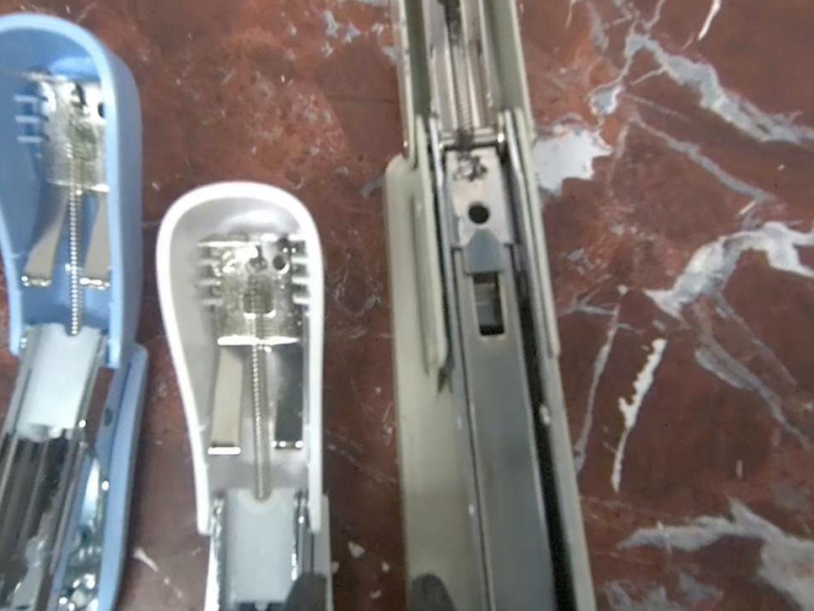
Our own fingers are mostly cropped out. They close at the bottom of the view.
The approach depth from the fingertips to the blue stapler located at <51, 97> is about 4.4 centimetres.
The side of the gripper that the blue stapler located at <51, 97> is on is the left.
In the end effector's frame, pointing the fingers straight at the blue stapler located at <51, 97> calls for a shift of 5.4 centimetres left and 6.8 centimetres up.
